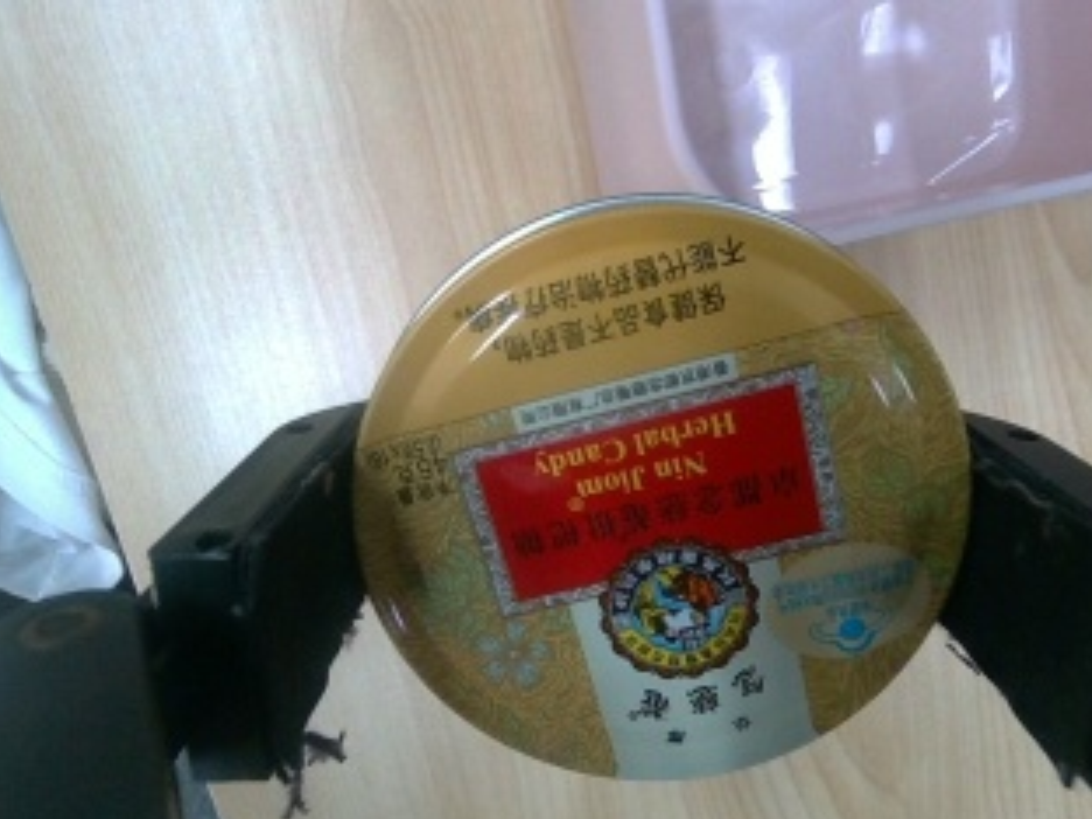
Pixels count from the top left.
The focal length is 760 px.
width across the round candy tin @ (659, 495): 3 in
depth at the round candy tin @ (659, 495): 3 in
